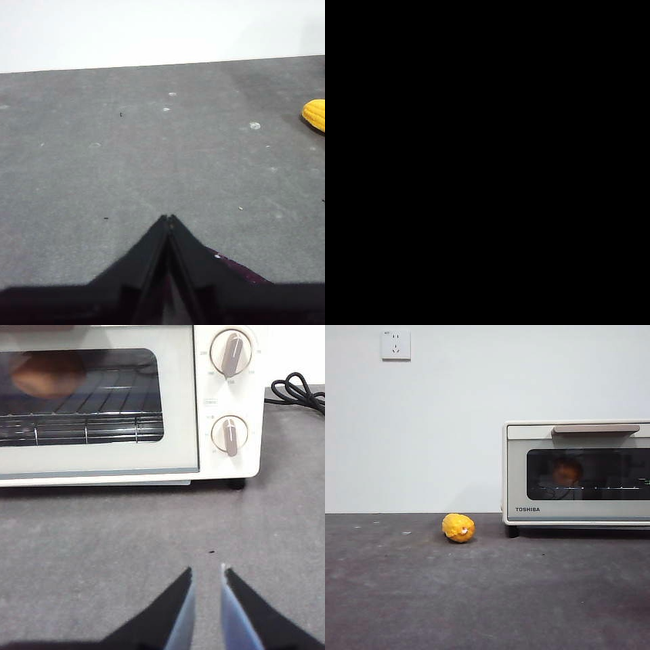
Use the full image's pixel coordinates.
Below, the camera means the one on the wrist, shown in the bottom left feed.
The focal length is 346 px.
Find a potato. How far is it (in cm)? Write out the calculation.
Location: (48, 372)
Endpoints: (11, 374), (85, 374)
Span in the image = 85 - 11 = 74 px
Physical span ≈ 6.4 cm
Depth = focal length * physical span / span in the image = 346 * 6.4 / 74 = 29.9 cm
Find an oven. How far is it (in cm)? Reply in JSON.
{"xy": [178, 409], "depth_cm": 33.8}
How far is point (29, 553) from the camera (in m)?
0.316
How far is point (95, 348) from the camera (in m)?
0.301
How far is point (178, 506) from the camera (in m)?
0.381
